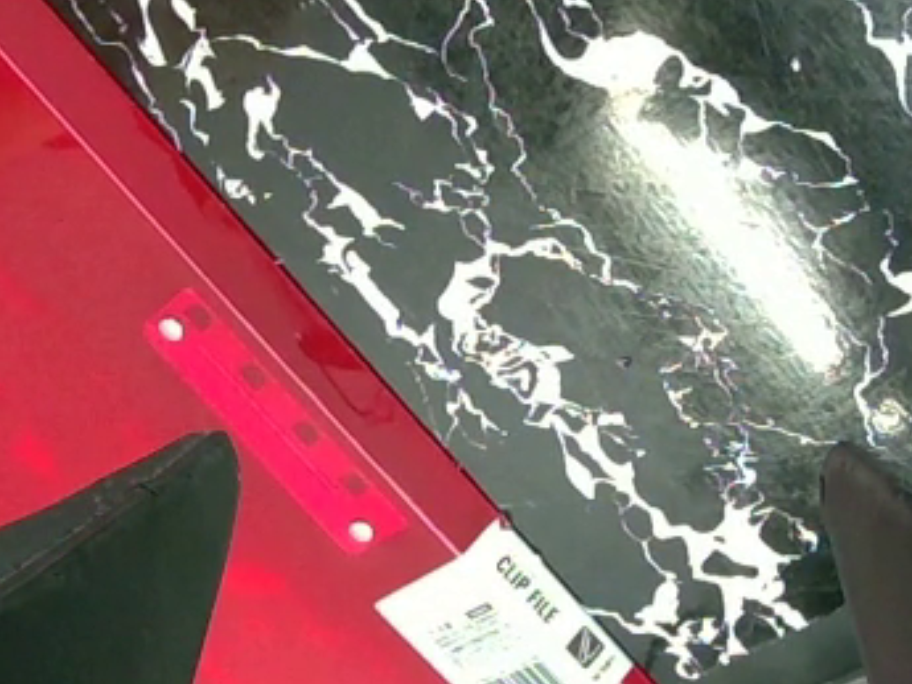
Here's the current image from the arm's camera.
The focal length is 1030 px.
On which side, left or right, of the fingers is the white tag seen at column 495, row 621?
left

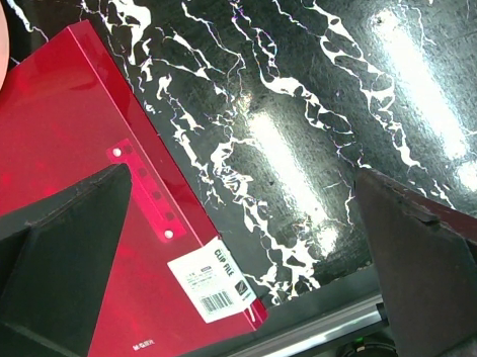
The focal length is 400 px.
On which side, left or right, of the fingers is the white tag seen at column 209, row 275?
left

